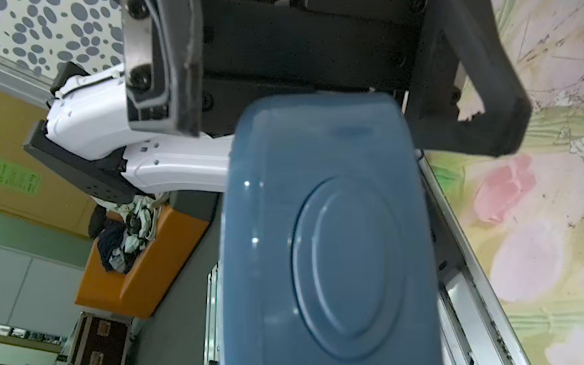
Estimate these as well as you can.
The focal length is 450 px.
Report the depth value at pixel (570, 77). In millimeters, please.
364 millimeters

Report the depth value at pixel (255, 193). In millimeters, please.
86 millimeters

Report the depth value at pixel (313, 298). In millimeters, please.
78 millimeters

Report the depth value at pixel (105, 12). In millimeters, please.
640 millimeters

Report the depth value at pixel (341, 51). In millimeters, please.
186 millimeters

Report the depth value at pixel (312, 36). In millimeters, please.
182 millimeters

